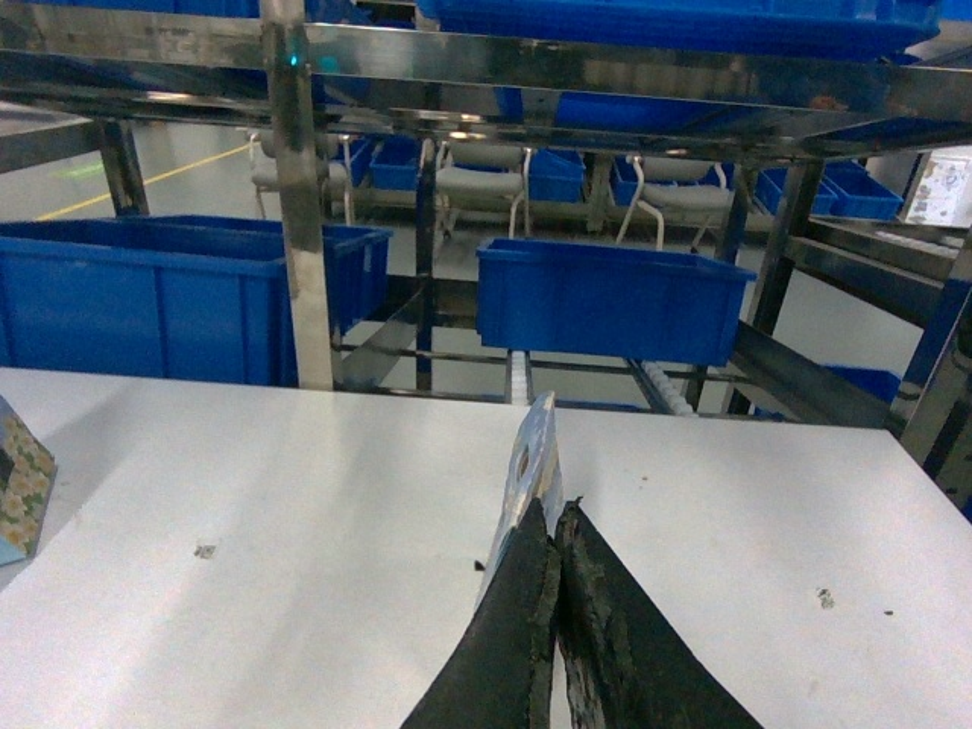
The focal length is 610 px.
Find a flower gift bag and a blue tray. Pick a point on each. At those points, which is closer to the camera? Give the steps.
Flower gift bag: pixel (28, 467), depth: about 48.3 cm
Blue tray: pixel (552, 296), depth: about 104.4 cm
Depths: 48.3 < 104.4
Closer: flower gift bag
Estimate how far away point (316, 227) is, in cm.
58.5
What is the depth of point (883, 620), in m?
0.435
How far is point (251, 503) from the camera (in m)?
0.504
